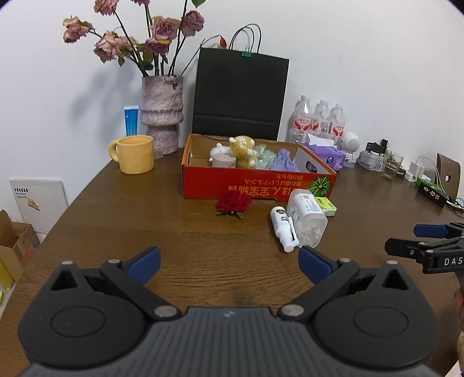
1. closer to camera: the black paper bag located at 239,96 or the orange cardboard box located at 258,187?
the orange cardboard box
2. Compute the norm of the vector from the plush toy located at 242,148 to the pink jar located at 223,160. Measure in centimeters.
5.1 centimeters
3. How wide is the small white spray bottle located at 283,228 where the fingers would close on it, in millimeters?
31 millimeters
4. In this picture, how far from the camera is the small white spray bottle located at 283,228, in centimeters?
32.6 centimeters
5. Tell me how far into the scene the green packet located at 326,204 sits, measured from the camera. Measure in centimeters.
42.3 centimeters
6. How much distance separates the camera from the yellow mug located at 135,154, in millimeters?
475 millimeters
